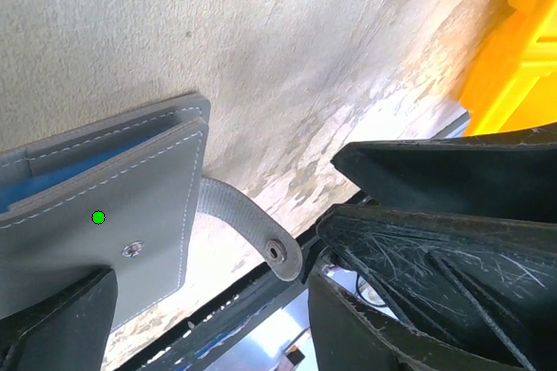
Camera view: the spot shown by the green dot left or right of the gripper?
Looks like left.
